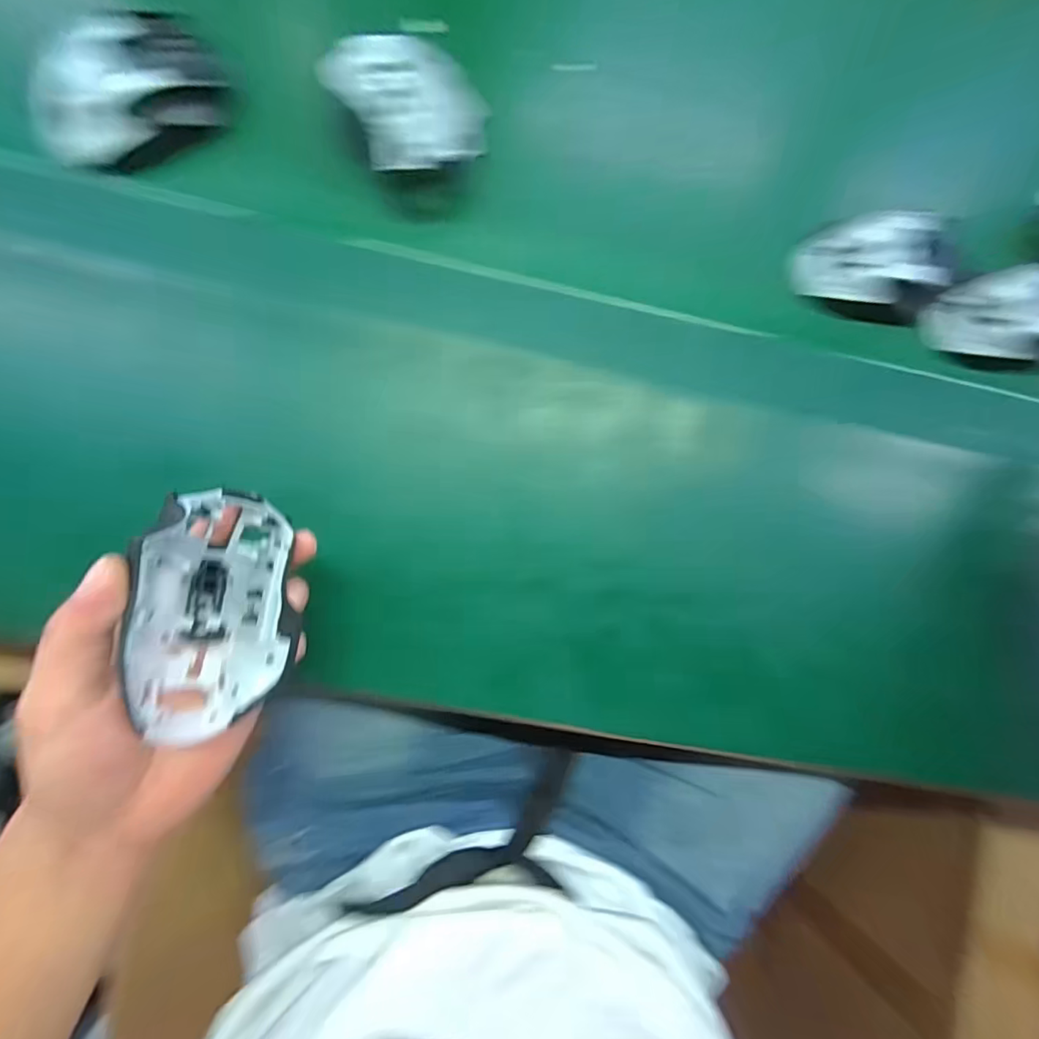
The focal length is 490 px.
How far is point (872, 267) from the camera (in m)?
0.332
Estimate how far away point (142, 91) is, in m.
0.297
